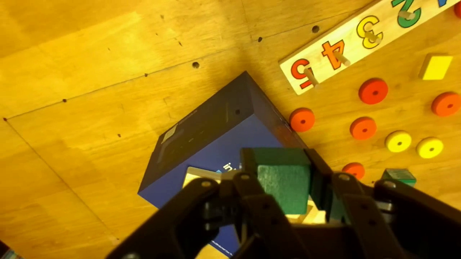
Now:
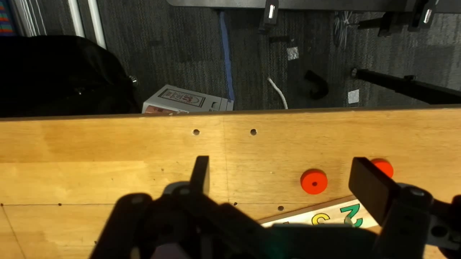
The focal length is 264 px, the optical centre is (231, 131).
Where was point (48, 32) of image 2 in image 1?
out of view
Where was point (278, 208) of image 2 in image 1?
[313, 29]
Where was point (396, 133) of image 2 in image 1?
out of view
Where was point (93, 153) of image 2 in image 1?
[74, 19]
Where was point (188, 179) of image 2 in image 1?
[196, 21]
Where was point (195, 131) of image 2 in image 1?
out of view
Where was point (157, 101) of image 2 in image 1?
hidden
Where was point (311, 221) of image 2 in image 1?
[356, 33]
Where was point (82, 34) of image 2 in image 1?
out of view
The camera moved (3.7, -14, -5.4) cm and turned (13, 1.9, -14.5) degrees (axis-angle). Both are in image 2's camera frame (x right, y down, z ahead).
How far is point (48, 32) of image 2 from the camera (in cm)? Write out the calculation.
In image 1: out of view, so can't triangulate
Depth by eye ≈ 118.1 cm
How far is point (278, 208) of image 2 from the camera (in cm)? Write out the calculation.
In image 1: (313, 29)
Lens distortion: small
Corrected for the turn = (313, 29) rotated by (-13, -1.9, 14.5) degrees = (314, 114)
Disparity in y = 114 - 208 = -94 px
Pixels from centre = 114 - 131 = -17 px
Depth = (focal length * move down - pixels from centre * move ahead) / disparity = (264 * (-14) - (-17) * (-5.4)) / (-94) = (-3696 - 91.8) / (-94) = -3787.8 / (-94) = 40.3 cm
